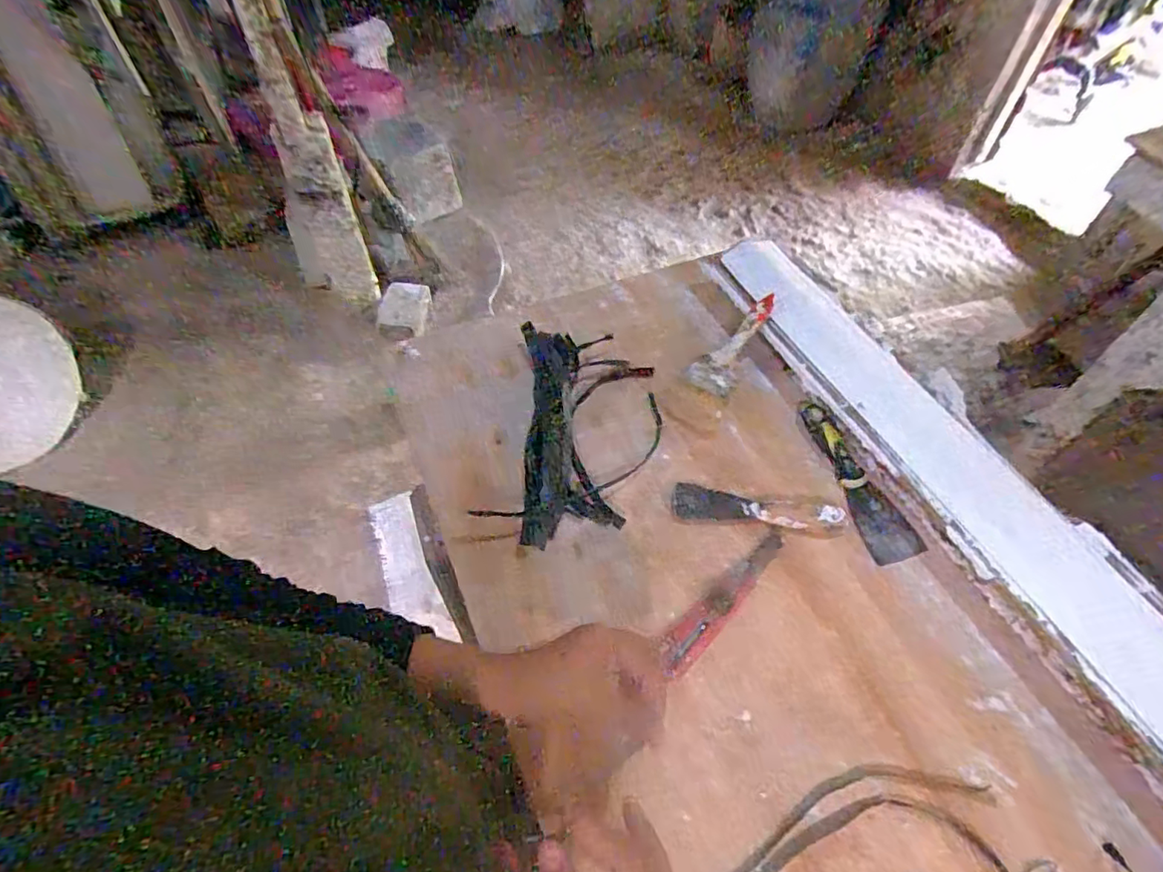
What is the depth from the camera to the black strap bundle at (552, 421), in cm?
66.7
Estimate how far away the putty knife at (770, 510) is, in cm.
61.8
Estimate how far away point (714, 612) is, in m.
0.56
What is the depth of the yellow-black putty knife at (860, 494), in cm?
63.6
